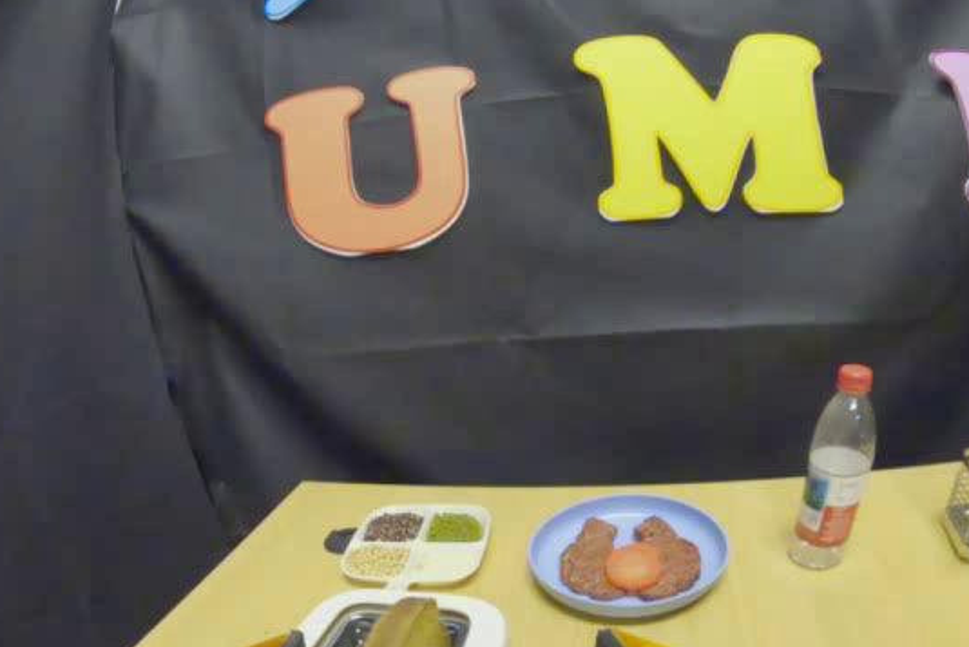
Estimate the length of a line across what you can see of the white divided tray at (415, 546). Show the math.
Actual size ≈ 16.6 cm
Opposite edges: (346, 546), (488, 546)
Size in pixels = 488 − 346 = 142 px
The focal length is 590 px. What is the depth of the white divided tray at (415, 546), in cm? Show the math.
Distance from the camera = focal length × actual size ÷ size in pixels = 590 × 16.6 ÷ 142 = 69.0 cm
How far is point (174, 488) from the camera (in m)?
0.922
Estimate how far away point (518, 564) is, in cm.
61.8
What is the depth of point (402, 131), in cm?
78.6
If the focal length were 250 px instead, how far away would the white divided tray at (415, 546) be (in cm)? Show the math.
Distance from the camera = focal length × actual size ÷ size in pixels = 250 × 16.6 ÷ 142 = 29.2 cm
